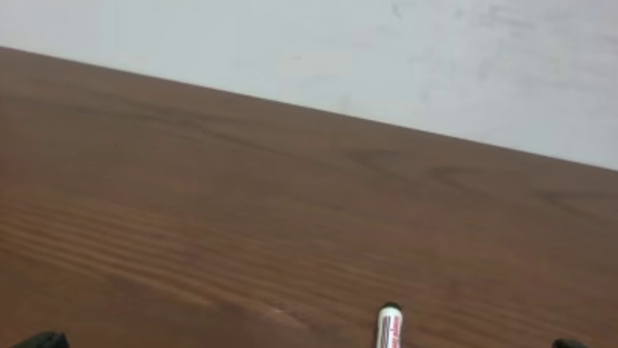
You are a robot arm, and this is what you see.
### Which one is farther, camera-wise: the surface at (x=5, y=46) or the surface at (x=298, y=347)?
surface at (x=5, y=46)

### From the camera, how far is the surface at (x=128, y=134) in centimetres?
53.6

### Need depth of the surface at (x=596, y=155) from the camera. Give it in centimetres.
58.7

